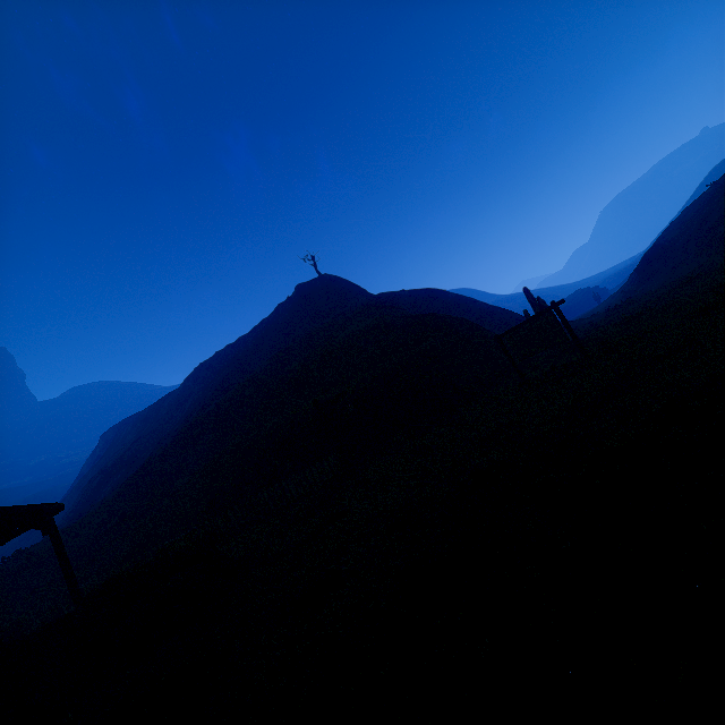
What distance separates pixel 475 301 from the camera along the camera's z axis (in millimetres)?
41062

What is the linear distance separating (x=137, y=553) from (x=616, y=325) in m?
24.5

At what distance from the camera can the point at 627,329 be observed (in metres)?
14.7

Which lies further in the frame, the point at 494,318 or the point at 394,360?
the point at 494,318

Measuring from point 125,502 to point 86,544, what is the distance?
3920 mm

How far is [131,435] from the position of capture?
56.8m

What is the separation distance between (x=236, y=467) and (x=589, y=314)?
5114 cm

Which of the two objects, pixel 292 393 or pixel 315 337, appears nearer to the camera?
pixel 292 393

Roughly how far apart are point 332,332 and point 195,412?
17.1 m

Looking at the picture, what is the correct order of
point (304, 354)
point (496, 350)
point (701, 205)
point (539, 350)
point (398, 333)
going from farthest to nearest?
point (701, 205) → point (304, 354) → point (398, 333) → point (496, 350) → point (539, 350)

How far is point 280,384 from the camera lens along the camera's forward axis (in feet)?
80.2

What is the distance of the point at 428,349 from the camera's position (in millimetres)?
18984

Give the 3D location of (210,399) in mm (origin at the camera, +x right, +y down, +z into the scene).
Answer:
(-15446, 3732, 36750)

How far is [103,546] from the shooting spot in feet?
69.2

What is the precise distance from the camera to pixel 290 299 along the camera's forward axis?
48.2 m

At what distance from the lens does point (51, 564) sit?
2080 centimetres

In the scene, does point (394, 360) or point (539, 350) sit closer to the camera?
point (539, 350)

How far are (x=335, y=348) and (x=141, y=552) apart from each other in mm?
14290

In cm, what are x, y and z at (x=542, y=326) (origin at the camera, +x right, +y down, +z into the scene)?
(631, -125, 1274)

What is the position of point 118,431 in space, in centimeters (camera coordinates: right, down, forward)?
(-4369, 1227, 6488)

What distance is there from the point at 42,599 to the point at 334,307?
3169cm

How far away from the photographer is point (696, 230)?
3152cm

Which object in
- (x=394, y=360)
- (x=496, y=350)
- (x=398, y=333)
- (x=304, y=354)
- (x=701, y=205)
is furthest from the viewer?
(x=701, y=205)
